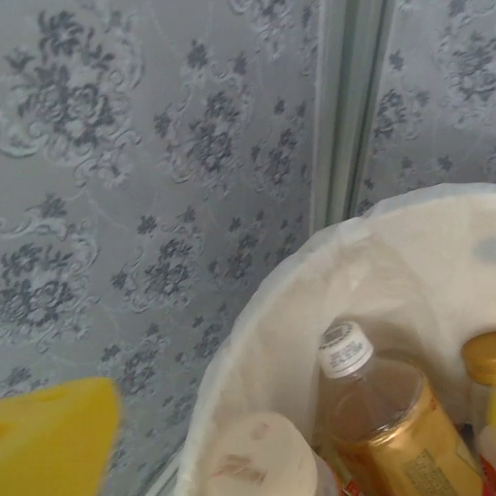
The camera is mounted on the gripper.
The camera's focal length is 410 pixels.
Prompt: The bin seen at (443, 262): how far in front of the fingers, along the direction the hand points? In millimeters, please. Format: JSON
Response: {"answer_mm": 121}

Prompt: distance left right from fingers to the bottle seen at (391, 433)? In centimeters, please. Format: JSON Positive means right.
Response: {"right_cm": 4.5}

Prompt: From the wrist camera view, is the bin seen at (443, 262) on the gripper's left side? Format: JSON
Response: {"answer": false}

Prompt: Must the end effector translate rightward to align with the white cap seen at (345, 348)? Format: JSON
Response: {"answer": true}

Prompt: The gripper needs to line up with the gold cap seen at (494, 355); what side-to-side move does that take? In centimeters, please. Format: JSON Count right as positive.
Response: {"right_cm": 12.1}

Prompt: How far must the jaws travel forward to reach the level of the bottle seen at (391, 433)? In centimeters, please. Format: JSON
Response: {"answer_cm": 7.7}

